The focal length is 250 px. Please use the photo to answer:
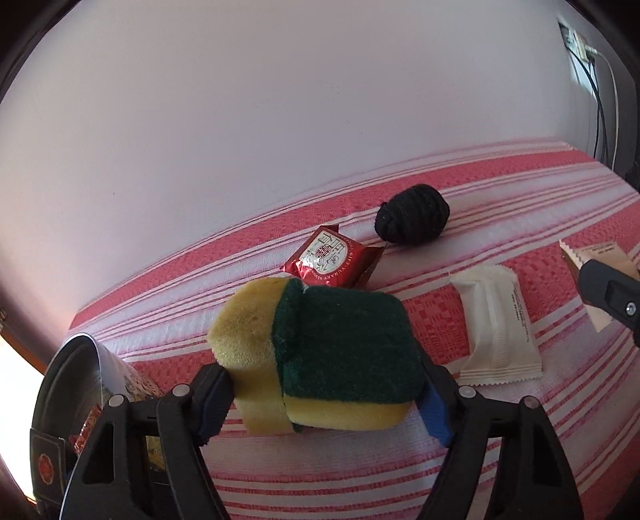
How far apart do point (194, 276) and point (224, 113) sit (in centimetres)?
18.3

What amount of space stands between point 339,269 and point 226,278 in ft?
0.412

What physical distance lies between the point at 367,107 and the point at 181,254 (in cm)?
30.1

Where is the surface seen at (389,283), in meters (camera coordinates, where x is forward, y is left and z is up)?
(0.158, -0.045, -0.006)

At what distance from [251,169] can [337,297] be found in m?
0.227

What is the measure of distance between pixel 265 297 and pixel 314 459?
0.274ft

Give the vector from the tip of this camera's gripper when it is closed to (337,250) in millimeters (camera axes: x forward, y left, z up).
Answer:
(20, -11, 49)

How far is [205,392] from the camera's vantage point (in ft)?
0.242

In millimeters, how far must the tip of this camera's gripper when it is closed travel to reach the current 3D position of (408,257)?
86

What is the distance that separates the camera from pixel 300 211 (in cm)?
26.2

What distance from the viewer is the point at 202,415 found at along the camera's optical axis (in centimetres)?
6.5

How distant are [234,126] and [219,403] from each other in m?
0.264

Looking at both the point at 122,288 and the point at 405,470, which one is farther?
the point at 122,288

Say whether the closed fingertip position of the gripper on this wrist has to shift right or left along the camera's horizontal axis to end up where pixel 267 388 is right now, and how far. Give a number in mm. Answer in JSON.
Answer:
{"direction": "left", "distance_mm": 20}

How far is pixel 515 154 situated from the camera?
225 mm

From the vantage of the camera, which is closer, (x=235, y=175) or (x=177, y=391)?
(x=177, y=391)

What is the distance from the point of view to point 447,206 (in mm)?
152

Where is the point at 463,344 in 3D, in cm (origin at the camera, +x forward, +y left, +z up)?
(11.2, -7.6, -3.8)

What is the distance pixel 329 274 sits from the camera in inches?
5.70

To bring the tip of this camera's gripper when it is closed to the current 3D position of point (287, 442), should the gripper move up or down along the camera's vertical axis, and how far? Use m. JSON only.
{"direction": "down", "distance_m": 0.053}

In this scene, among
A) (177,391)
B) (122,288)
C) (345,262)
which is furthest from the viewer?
(122,288)

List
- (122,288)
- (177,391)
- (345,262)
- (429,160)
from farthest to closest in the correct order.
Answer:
(122,288) > (429,160) > (345,262) > (177,391)

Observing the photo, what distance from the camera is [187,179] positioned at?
25.4cm

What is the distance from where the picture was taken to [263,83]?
0.653ft

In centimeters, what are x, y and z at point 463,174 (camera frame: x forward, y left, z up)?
(22.2, -15.7, 10.9)

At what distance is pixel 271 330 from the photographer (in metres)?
0.084
